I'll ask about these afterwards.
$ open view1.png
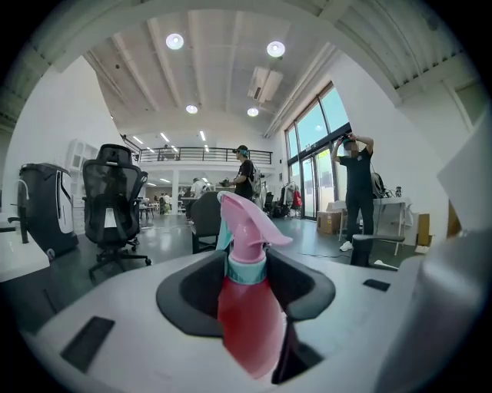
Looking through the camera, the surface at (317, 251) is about 146 centimeters away.
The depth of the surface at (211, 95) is 468 centimeters.
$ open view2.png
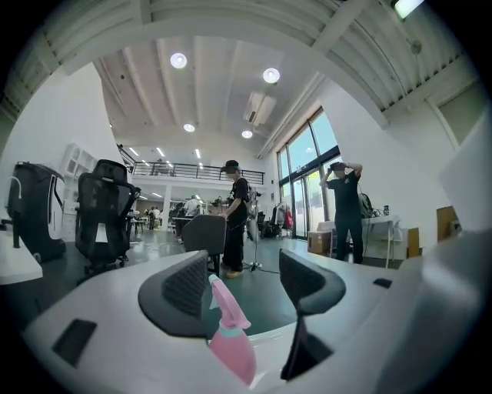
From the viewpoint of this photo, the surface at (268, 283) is 111 centimeters away.
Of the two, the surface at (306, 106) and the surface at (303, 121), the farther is the surface at (303, 121).
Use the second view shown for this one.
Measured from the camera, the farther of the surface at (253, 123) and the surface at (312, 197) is the surface at (253, 123).
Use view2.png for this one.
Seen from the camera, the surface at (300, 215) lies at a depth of 421 centimeters.
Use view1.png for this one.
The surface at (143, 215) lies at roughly 451 centimeters from the camera.
